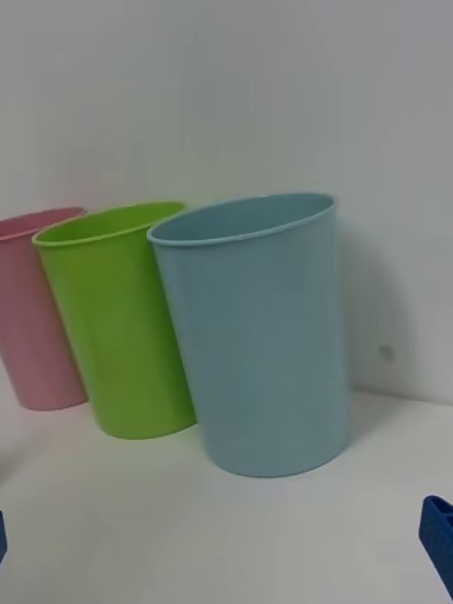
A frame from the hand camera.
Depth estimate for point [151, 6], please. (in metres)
Roughly 0.586 m.

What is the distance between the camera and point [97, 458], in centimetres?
Close to 57.4 cm.

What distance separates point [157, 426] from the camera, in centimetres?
Somewhere near 59.1 cm.

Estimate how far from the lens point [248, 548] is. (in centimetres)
It's about 41.8 cm away.

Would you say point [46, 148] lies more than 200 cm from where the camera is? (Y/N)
N

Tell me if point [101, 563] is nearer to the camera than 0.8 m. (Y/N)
Y

